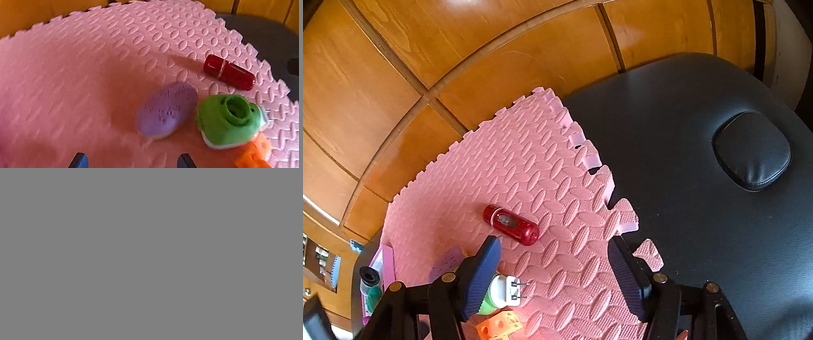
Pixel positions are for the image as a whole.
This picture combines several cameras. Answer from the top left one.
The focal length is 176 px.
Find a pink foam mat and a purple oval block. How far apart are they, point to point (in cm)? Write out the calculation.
Pink foam mat: at (77, 70), depth ≈ 22.5 cm
Purple oval block: at (166, 110), depth ≈ 15.3 cm
Difference in the image plane ≈ 11.8 cm
Depth difference = 22.5 - 15.3 = 7.2 cm
Distance = √(difference in the image plane² + depth difference²) = √(11.8² + 7.2²) = 13.8 cm
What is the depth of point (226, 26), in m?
0.319
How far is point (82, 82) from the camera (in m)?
0.213
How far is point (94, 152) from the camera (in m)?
0.162
